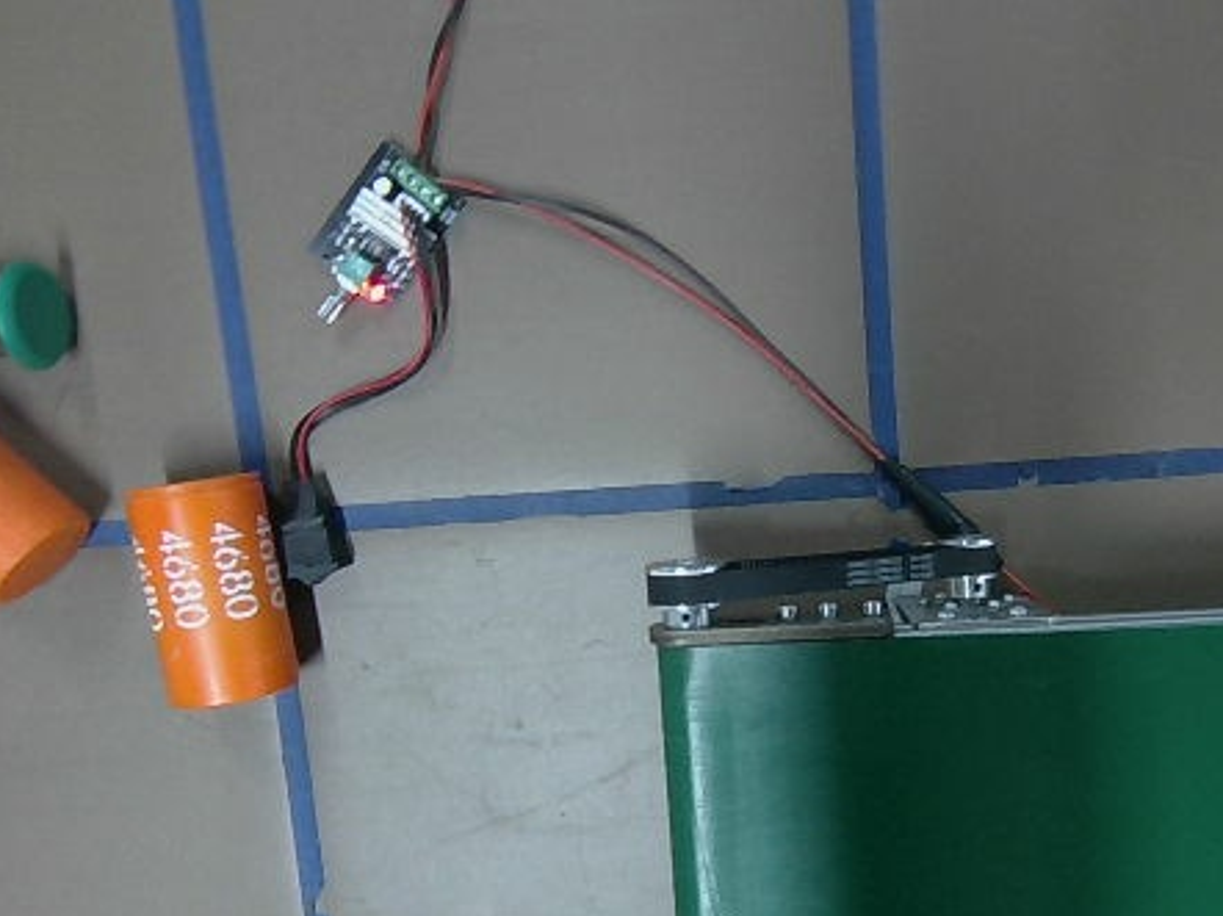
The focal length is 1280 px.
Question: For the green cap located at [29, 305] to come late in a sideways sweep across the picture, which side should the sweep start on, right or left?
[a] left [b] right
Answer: b

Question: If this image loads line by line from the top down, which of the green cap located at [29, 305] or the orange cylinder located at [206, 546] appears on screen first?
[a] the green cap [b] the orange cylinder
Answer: a

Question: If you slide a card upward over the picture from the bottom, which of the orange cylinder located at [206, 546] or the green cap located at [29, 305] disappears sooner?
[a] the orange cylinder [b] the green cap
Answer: a

